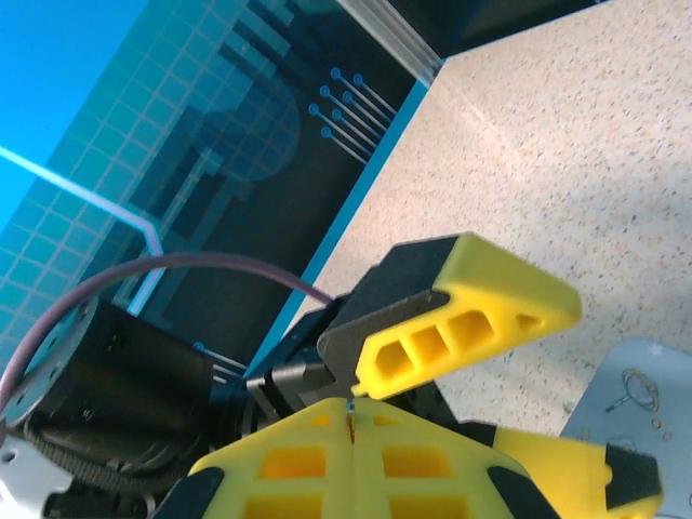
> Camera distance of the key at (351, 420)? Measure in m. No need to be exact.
0.08 m.
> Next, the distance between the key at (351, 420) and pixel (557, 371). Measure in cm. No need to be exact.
28 cm.
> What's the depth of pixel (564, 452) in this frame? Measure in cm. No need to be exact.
15 cm.
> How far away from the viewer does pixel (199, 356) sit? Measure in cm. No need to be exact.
19 cm.
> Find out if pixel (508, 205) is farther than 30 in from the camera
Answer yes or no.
No.
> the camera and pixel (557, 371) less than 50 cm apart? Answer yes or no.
Yes.
